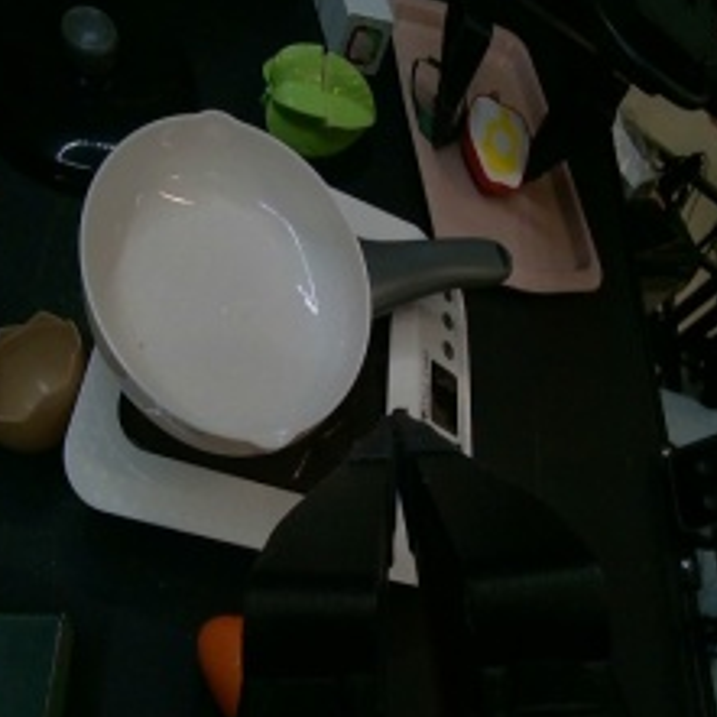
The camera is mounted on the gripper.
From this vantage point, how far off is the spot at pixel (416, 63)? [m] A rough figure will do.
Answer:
0.34 meters
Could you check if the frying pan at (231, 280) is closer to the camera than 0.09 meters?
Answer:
Nope
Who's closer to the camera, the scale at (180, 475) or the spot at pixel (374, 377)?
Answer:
The scale at (180, 475)
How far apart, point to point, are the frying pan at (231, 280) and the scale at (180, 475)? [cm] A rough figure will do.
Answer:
5 centimeters
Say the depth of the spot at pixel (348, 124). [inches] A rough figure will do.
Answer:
10 inches
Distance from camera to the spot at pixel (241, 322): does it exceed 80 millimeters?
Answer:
Yep
